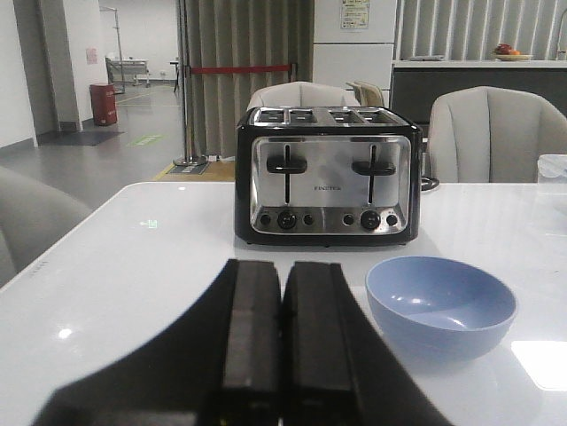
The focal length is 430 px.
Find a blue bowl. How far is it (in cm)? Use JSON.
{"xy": [440, 304], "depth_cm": 46.2}
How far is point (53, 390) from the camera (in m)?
0.369
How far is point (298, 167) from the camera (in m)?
0.576
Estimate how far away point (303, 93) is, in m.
1.600
